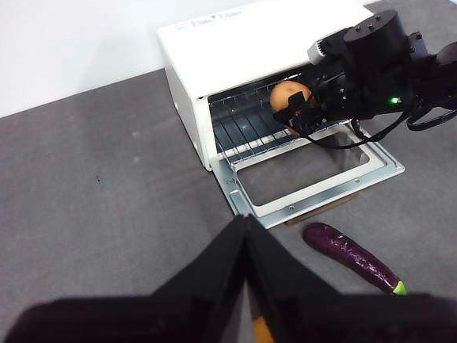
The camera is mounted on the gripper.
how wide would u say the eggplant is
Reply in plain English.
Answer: Width-wise, the eggplant comes in at 3.6 cm.
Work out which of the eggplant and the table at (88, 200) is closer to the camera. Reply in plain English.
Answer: Depth-wise, of the eggplant and the table, the nearer is the eggplant.
